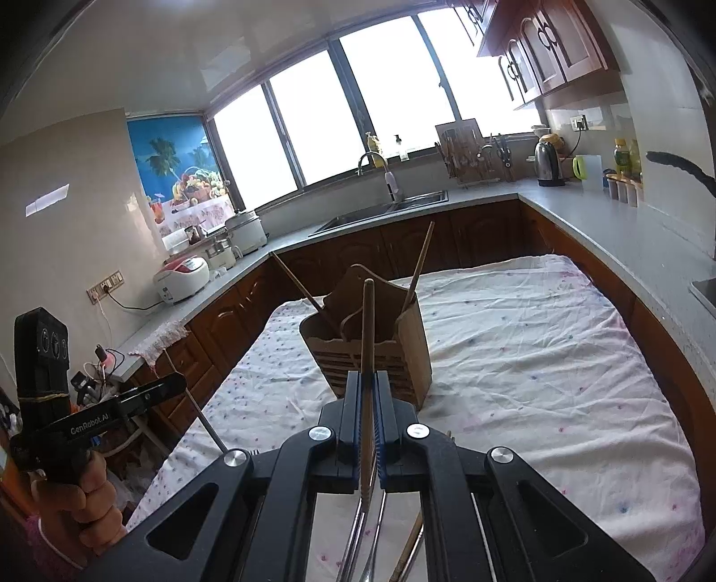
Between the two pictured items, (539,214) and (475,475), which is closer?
(475,475)

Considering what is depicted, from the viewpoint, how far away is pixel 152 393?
0.521 feet

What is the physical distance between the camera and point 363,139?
1710mm

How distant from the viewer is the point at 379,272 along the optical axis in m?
1.462

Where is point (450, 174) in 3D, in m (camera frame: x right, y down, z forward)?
(0.502, -0.764, 1.410)

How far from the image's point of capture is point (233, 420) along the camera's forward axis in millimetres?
426

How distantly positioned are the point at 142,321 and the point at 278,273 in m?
0.899

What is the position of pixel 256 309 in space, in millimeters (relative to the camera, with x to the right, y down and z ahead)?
(-584, 11, 1433)

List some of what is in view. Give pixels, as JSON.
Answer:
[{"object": "light wooden chopstick", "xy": [367, 323]}]

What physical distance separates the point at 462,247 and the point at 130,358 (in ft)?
5.120

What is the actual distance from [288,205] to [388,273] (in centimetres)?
110.7

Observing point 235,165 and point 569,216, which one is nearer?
point 569,216

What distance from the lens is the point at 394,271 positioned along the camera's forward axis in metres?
1.439

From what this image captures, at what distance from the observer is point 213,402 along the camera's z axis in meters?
0.494

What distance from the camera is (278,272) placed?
1605 millimetres

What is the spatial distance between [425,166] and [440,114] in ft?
1.416

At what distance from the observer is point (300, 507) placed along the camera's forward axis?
0.159ft
